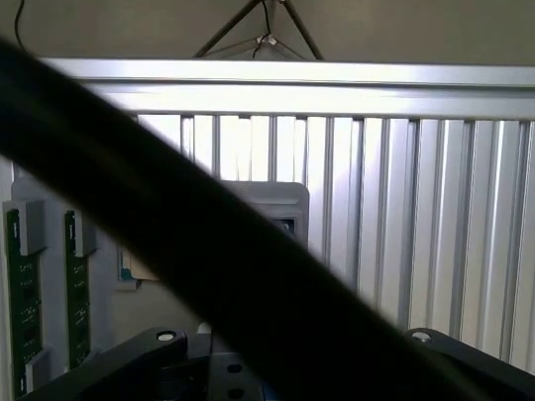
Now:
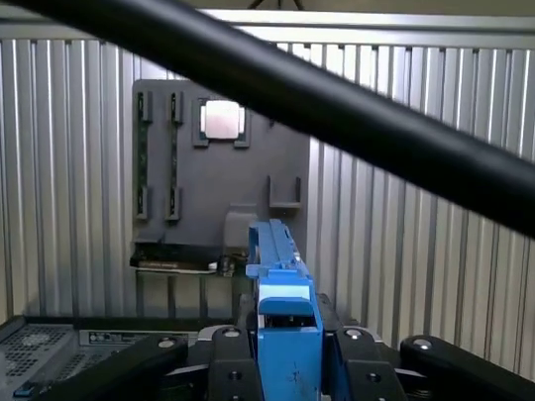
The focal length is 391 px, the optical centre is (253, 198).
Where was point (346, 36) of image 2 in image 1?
[366, 102]
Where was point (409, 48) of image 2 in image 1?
[469, 119]
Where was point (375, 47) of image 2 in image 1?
[414, 118]
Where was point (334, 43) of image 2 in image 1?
[346, 113]
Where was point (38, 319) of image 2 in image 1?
out of view
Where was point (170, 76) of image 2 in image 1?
hidden
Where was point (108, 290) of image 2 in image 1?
out of view
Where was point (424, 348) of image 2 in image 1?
on the gripper
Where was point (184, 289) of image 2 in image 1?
out of view
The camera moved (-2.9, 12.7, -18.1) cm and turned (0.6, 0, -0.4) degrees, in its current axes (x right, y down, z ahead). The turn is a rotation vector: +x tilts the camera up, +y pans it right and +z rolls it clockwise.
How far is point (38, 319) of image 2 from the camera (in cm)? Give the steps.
Match in image 1: out of view, so can't triangulate
Depth by eye ≈ 47.3 cm
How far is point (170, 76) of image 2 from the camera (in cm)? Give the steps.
Match in image 1: hidden, so can't triangulate
Depth by eye ≈ 45.5 cm
